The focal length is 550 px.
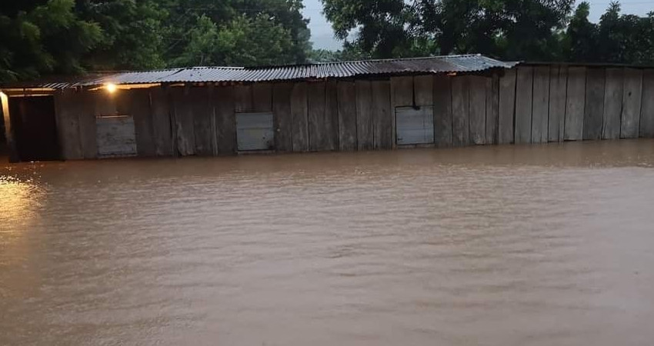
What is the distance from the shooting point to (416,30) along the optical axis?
73.6ft

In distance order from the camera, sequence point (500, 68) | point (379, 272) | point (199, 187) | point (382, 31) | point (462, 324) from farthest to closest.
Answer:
point (382, 31) > point (500, 68) > point (199, 187) > point (379, 272) > point (462, 324)

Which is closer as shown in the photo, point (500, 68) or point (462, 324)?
point (462, 324)

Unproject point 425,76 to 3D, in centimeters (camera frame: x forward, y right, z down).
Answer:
(1390, 251, -245)

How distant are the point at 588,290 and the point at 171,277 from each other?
11.0ft

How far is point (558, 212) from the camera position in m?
6.43

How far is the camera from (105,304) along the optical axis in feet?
13.8

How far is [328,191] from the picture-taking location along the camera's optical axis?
27.4 feet

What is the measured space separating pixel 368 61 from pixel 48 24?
8.74 metres

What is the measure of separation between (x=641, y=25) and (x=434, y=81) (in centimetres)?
1106

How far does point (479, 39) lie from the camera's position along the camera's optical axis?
21.1m

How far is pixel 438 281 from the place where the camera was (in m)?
4.37

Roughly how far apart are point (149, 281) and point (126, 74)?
1164cm

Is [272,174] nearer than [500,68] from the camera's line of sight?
Yes

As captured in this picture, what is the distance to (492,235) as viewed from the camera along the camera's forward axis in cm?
560

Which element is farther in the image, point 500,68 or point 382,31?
point 382,31

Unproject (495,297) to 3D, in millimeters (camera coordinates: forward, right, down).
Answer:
(4016, 1232, 916)

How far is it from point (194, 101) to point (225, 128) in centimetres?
105

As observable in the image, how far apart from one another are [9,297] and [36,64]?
11677 millimetres

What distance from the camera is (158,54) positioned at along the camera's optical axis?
2259 centimetres

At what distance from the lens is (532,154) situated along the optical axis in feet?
39.2

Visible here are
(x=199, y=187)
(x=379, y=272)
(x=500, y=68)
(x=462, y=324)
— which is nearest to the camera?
(x=462, y=324)

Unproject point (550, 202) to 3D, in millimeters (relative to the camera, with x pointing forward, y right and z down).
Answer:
(6996, 2853, 378)
